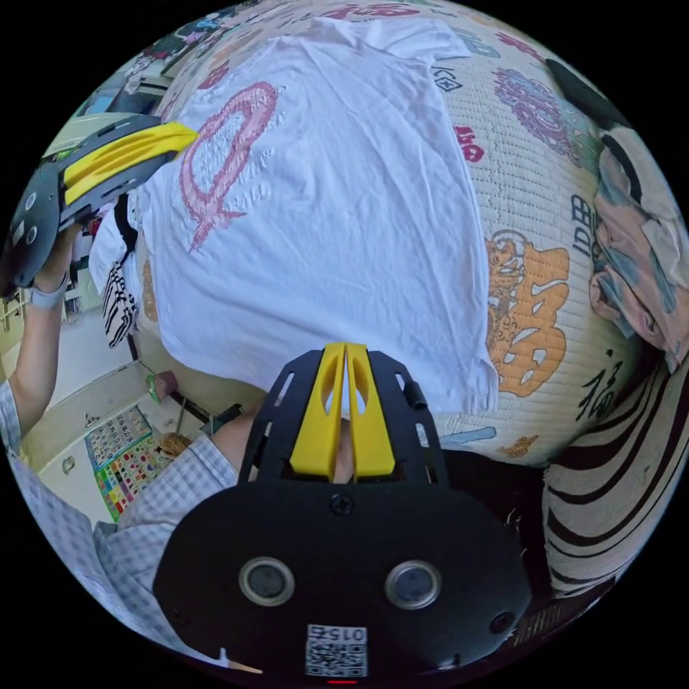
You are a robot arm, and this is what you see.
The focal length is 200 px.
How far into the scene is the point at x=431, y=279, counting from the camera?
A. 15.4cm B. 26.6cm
A. 15.4cm
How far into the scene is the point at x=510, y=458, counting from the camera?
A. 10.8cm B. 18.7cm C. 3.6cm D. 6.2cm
B. 18.7cm
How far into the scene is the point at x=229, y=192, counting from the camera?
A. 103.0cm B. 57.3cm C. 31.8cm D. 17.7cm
D. 17.7cm
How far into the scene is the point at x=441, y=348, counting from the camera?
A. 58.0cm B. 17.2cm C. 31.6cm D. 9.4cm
B. 17.2cm
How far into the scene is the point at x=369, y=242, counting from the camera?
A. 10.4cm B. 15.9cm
B. 15.9cm
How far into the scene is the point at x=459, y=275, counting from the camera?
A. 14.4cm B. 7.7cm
A. 14.4cm
